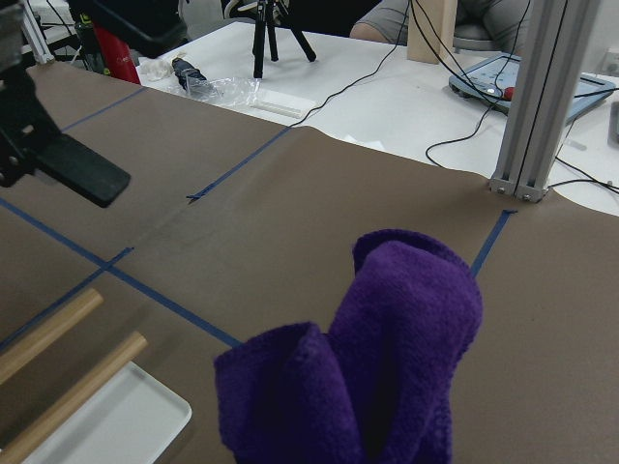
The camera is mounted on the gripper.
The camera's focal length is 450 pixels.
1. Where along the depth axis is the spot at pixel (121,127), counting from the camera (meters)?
Roughly 0.865 m.
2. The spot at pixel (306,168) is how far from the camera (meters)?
Maybe 0.703 m.
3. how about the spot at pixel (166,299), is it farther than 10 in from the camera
yes
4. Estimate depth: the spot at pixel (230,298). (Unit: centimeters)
I'd estimate 51.9 cm.
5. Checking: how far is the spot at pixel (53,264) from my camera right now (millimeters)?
I'd estimate 589 mm.
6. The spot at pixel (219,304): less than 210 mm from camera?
no
